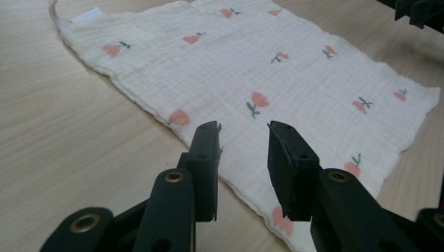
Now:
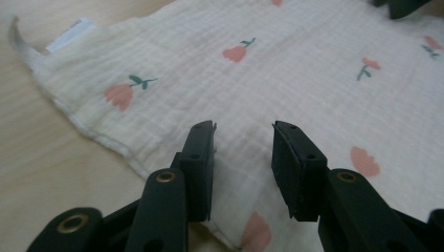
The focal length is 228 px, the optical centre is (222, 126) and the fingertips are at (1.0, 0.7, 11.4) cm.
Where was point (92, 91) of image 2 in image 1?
[96, 45]
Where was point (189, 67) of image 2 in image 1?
[158, 42]
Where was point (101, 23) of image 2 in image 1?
[106, 11]
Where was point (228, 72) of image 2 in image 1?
[184, 48]
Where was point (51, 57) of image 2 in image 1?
[73, 24]
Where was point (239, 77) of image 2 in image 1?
[190, 51]
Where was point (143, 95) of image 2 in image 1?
[126, 51]
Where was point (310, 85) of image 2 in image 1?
[236, 61]
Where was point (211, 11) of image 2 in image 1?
[180, 15]
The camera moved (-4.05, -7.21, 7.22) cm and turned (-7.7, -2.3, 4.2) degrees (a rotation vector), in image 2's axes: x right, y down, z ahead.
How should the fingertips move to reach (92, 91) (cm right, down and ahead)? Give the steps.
In image 1: (96, 45)
Lens distortion: small
Without the rotation = (96, 45) rotated by (7.7, 2.3, -4.2) degrees = (94, 21)
Shift in y = 21 - 91 = -70 px
Pixels from centre = 21 - 126 = -105 px
Depth = (focal length × move down - pixels from centre × move ahead) / shift = (228 × (-7.21) - (-105) × 7.22) / (-70) = (-1643.88 - (-758.1)) / (-70) = -885.78 / (-70) = 12.7 cm
Right of the camera = (x - centre x) × depth / focal length = (92 - 222) × 12.7 / 228 = -7.2 cm
Down from the camera = (y - centre y) × depth / focal length = (91 - 126) × 12.7 / 228 = -1.9 cm
From the fingertips = (right, down, depth) - fingertips = (-7.2, -1.9, 12.7) - (1.0, 0.7, 11.4) = (-8.2, -2.6, 1.3) cm
If I closed now, would that point be between the fingertips? no
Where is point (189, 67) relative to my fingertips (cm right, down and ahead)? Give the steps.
In image 1: (158, 42)
Lens distortion: small
Without the rotation = (158, 42) rotated by (7.7, 2.3, -4.2) degrees = (157, 11)
Shift in y = 11 - 67 = -56 px
Pixels from centre = 11 - 126 = -115 px
Depth = (focal length × move down - pixels from centre × move ahead) / shift = (228 × (-7.21) - (-115) × 7.22) / (-56) = (-1643.88 - (-830.3)) / (-56) = -813.58 / (-56) = 14.5 cm
Right of the camera = (x - centre x) × depth / focal length = (189 - 222) × 14.5 / 228 = -2.1 cm
Down from the camera = (y - centre y) × depth / focal length = (67 - 126) × 14.5 / 228 = -3.8 cm
From the fingertips = (right, down, depth) - fingertips = (-2.1, -3.8, 14.5) - (1.0, 0.7, 11.4) = (-3.1, -4.5, 3.1) cm
If I closed now, would that point be between the fingertips? no
